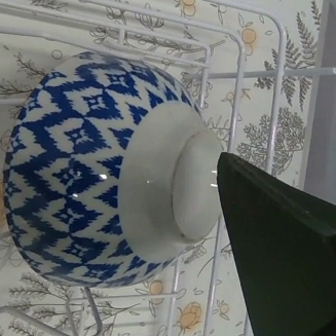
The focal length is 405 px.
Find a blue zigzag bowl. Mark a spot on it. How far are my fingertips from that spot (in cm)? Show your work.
Where the fingertips would meet: pixel (105, 162), depth ≈ 14.9 cm
Blue zigzag bowl: pixel (89, 179), depth ≈ 14.8 cm
Ahead = object depth − fingertip depth = 14.8 − 14.9 = -0.1 cm
Right of the fingertips ≈ -0.6 cm
Down from the fingertips ≈ 0.6 cm
Straight-line distance = √(ahead² + right² + down²) = √((-0.1)² + (-0.6)² + 0.6²) = 0.9 cm
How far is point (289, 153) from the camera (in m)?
0.319
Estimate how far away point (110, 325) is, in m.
0.267
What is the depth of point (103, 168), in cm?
14.9
